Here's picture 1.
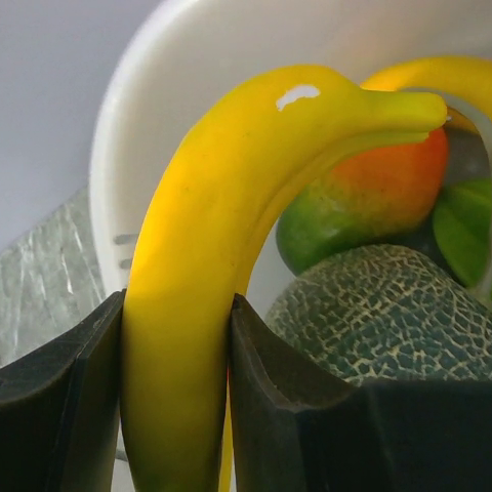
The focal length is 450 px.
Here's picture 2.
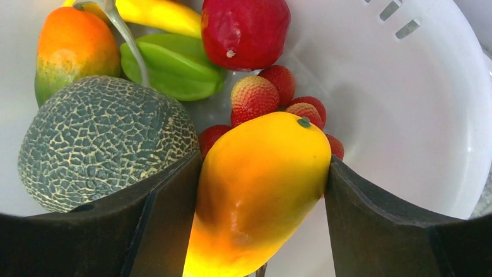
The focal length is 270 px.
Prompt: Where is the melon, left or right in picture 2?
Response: left

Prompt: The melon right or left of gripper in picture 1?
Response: right

